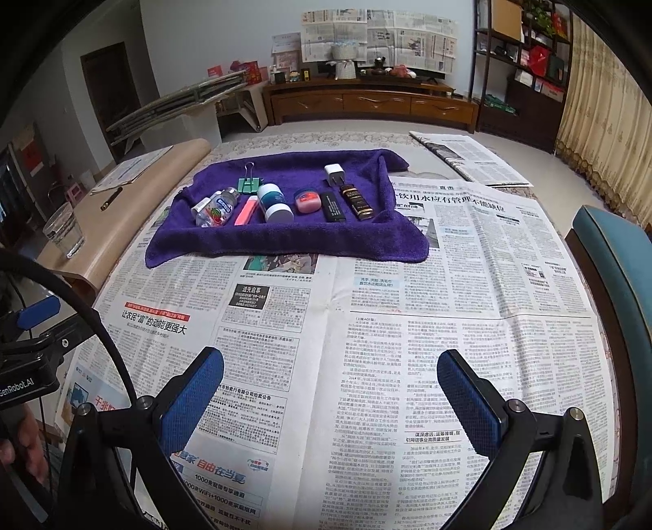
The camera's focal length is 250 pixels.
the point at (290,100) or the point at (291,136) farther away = point at (290,100)
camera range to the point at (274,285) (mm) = 272
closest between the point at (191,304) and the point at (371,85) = point at (191,304)
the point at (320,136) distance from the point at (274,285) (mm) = 453
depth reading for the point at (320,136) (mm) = 548
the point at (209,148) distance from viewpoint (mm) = 575
